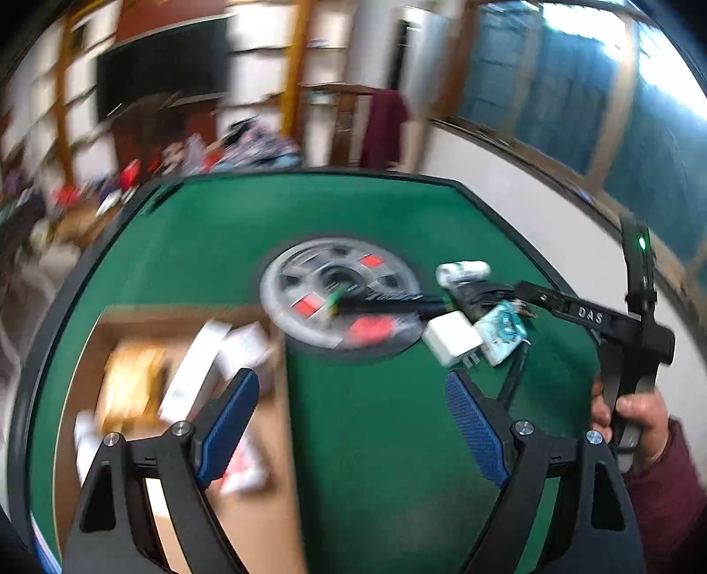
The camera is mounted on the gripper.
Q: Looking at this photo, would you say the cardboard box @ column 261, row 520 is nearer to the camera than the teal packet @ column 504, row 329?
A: Yep
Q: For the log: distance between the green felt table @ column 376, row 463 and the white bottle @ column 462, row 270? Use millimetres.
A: 258 mm
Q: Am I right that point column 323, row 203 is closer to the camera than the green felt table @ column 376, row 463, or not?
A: Nope
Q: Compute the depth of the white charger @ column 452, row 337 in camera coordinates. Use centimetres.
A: 26.4 cm
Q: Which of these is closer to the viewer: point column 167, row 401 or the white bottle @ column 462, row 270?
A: Point column 167, row 401
